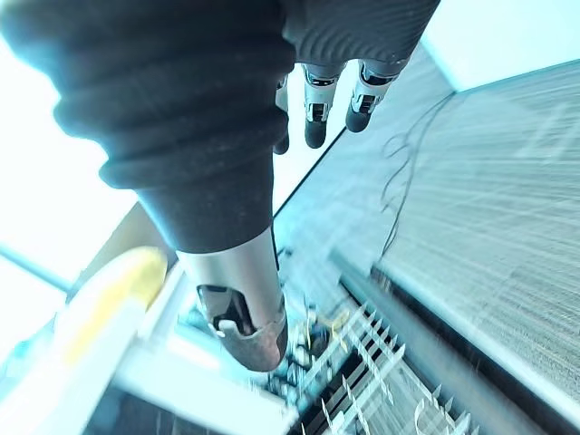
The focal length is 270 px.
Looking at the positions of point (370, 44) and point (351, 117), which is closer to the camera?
point (370, 44)

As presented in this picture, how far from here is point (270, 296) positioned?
7.2cm

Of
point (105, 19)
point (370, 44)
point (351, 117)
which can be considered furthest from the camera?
point (351, 117)

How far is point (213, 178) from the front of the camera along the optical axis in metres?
0.049

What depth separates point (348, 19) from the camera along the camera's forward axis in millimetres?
49

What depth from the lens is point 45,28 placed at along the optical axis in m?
0.034

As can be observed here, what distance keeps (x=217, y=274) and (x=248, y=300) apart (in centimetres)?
1.1

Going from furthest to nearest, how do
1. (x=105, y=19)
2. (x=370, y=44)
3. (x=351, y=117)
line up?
1. (x=351, y=117)
2. (x=370, y=44)
3. (x=105, y=19)

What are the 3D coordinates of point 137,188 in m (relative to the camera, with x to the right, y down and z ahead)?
(-0.026, -0.007, 0.049)

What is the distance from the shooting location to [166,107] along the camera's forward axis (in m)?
0.041

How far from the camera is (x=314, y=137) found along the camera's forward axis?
170 mm

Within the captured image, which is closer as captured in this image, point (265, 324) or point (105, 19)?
point (105, 19)

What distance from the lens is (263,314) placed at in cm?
7.3

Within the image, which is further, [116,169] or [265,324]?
[265,324]

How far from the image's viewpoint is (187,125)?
0.141 ft

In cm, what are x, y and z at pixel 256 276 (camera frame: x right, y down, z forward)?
(-0.7, 1.2, 6.7)

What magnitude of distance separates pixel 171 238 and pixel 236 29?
0.042 m

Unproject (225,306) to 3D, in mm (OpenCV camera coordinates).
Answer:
(-15, 20, 69)

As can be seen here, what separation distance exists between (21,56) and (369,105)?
0.405ft

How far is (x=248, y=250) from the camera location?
0.061 m

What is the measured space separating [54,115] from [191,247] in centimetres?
3.2
